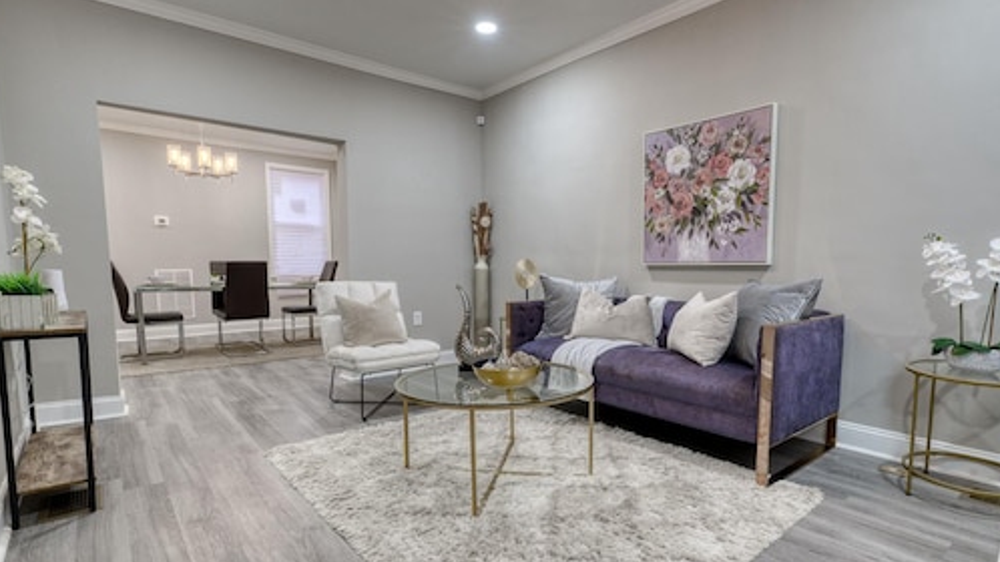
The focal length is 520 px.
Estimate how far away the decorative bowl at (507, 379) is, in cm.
224.2
